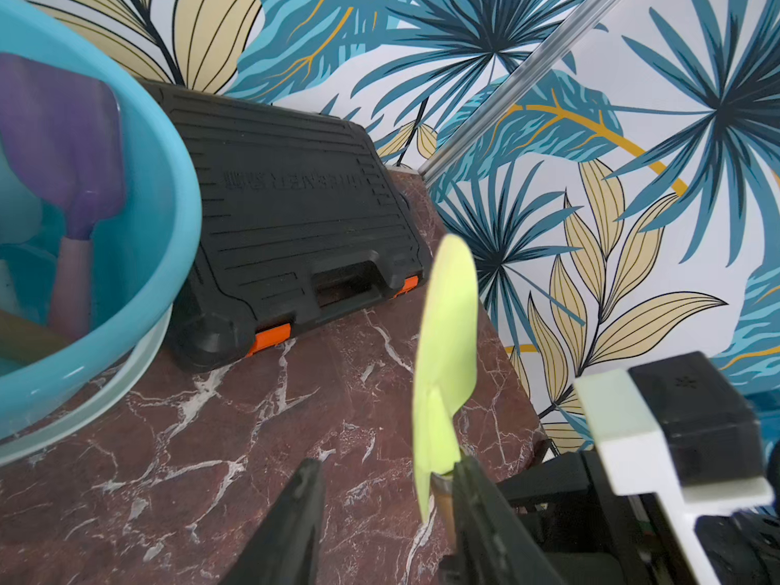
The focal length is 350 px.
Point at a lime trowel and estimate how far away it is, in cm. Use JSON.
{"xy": [445, 380], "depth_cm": 14.9}
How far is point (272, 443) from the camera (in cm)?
34.3
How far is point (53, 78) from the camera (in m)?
0.20
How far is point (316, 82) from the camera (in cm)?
50.4
